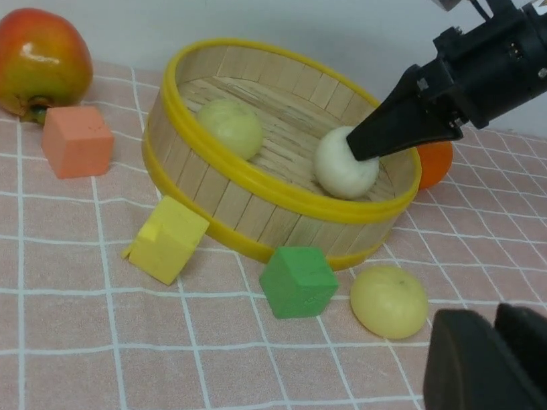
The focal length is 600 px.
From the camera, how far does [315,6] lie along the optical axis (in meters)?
0.590

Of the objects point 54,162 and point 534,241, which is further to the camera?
point 534,241

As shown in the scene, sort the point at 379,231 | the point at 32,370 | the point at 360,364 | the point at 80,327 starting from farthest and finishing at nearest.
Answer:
the point at 379,231
the point at 360,364
the point at 80,327
the point at 32,370

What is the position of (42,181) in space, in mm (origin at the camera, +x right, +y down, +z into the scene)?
(-155, -16, 403)

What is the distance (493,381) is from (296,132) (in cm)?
46.1

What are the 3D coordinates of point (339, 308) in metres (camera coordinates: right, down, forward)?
(0.047, 0.074, 0.433)

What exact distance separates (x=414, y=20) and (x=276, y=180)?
335 millimetres

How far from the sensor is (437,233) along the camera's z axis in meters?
0.572

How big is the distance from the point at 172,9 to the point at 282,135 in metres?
0.153

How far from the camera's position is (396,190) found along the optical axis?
1.642ft

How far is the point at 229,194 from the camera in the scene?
1.345 ft

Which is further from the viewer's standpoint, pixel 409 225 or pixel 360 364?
pixel 409 225

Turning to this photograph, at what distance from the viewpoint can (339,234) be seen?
0.430 metres

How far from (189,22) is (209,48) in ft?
0.181

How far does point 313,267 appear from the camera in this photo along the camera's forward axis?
0.399m

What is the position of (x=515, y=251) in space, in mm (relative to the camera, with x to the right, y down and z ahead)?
(237, 46, 604)

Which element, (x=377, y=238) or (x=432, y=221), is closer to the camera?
(x=377, y=238)

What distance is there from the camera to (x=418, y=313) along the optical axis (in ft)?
1.377

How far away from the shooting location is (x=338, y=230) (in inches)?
16.79

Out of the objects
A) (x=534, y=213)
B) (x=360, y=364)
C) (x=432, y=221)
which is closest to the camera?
(x=360, y=364)

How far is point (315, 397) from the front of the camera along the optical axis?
0.364m

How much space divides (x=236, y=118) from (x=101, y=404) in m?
0.223

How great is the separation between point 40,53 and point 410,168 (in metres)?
0.297
